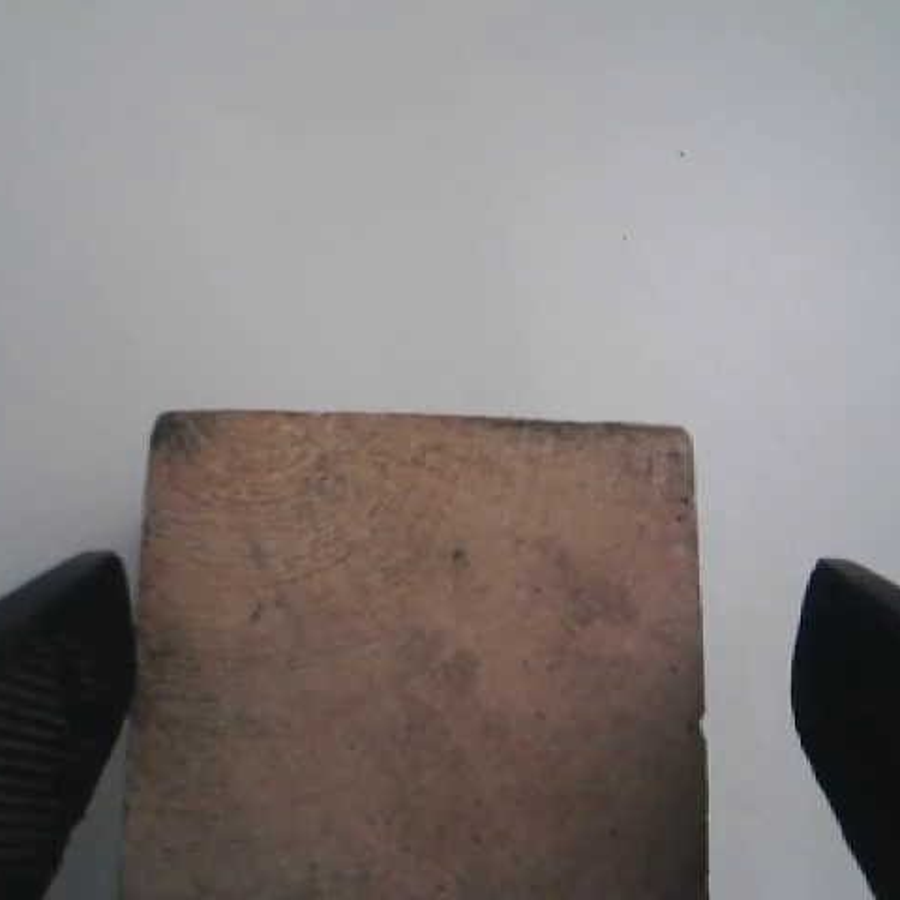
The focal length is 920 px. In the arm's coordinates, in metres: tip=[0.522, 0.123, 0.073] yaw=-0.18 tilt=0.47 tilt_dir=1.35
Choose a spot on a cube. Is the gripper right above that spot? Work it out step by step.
Cube: pixel (417, 657)
Where the gripper would land: (464, 664)
Gap right in the image: about -0.006 m
Gap up in the image: about 0.001 m
Image right, in the arm's axes = (cos(yaw), sin(yaw)) = (cos(-0.18), sin(-0.18)) = (0.984, -0.179)
Image up, in the arm's axes = (-sin(yaw), cos(yaw)) = (0.179, 0.984)
Move = gap right * image right + gap up * image up = -0.006 * (0.984, -0.179) + 0.001 * (0.179, 0.984) = (-0.006, 0.002) m
Goal = tip + move = (0.522, 0.123) + (-0.006, 0.002) = (0.516, 0.125) m
Length of the move = sqrt((-0.006)^2 + 0.002^2) = 0.006 m
Lined up (within 0.02 m)? 0.006 < 0.02, so yes
